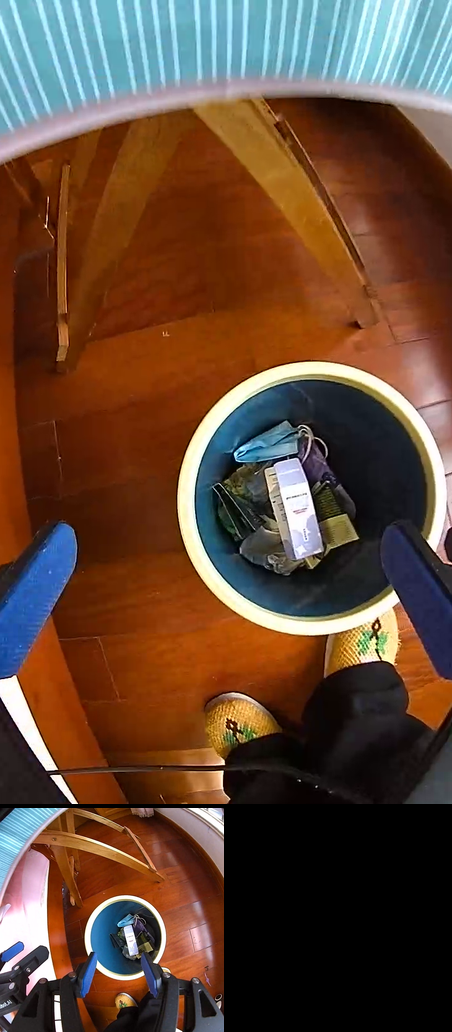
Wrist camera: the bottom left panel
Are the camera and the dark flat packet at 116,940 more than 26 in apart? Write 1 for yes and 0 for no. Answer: 0
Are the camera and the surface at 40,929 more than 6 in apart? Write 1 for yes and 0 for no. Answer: 1
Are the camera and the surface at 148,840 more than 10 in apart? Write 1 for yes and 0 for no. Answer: 1
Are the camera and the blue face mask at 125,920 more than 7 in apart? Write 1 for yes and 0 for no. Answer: 1
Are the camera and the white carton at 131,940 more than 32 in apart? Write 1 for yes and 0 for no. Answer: 0
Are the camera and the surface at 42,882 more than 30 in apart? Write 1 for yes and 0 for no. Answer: 0
